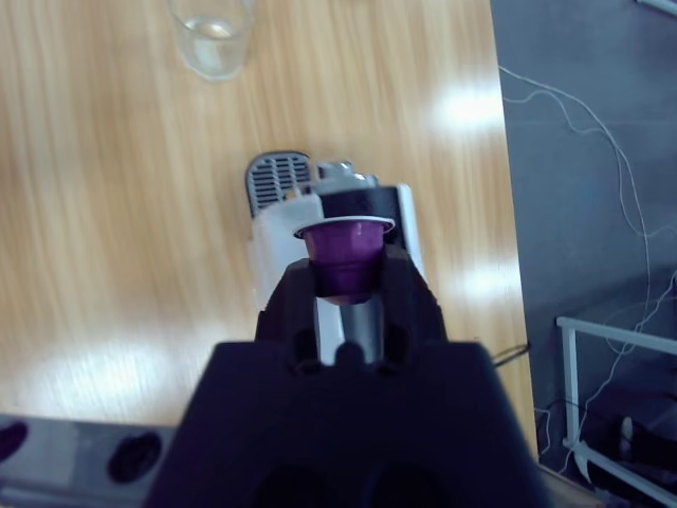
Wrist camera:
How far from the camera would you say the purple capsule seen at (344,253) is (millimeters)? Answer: 104 millimeters
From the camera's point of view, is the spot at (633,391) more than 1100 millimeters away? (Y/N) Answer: Y
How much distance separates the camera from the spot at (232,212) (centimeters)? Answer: 35.0 centimeters
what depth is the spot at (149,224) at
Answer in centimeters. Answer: 32.2 centimeters
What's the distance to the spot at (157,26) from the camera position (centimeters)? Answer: 31.3 centimeters
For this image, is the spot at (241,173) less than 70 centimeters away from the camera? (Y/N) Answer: Y
